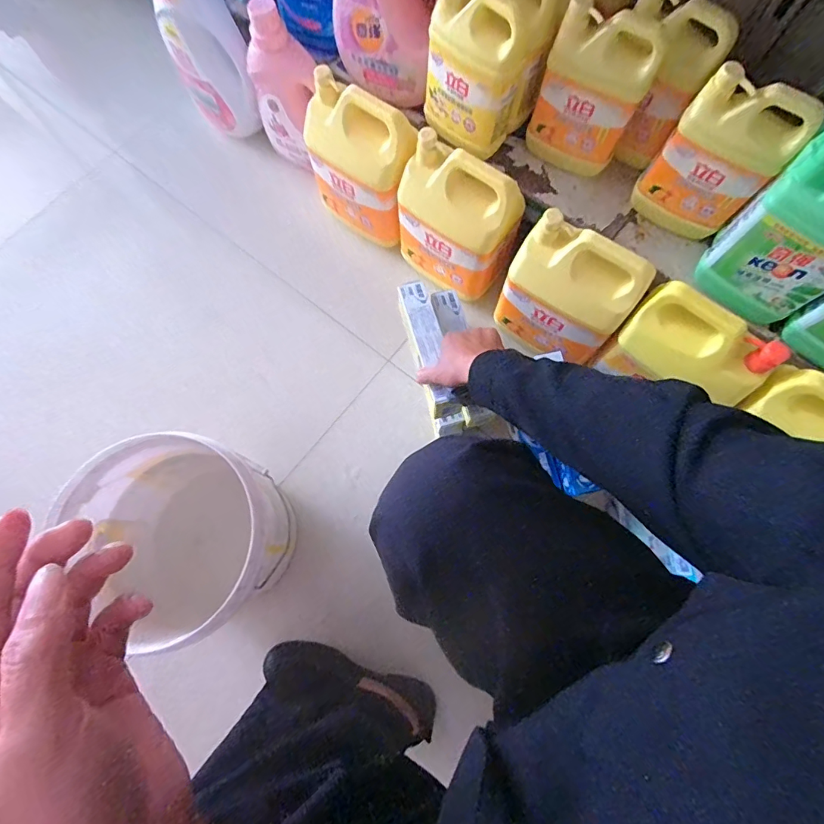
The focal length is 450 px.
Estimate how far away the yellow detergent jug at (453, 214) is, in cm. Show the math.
Opposite edges: (399, 182), (511, 252)
Actual size ≈ 22.8 cm
Apparent size = √((511 − 399)² + (252 − 182)²) = 132 px
Distance = focal length × actual size / apparent size = 450 × 22.8 / 132 = 77.7 cm
